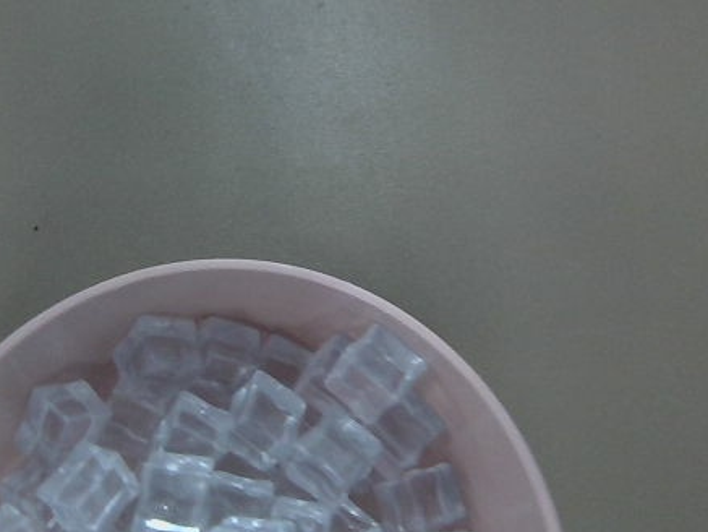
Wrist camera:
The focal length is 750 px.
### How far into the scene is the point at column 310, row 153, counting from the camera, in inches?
Approx. 13.7 in

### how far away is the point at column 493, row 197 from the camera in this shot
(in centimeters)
Approx. 35.0 cm

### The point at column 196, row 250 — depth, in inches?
Approx. 13.1 in

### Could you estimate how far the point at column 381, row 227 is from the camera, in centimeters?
Approx. 34.2 cm

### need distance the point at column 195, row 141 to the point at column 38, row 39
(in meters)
Approx. 0.094 m

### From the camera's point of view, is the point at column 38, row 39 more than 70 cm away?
Nope

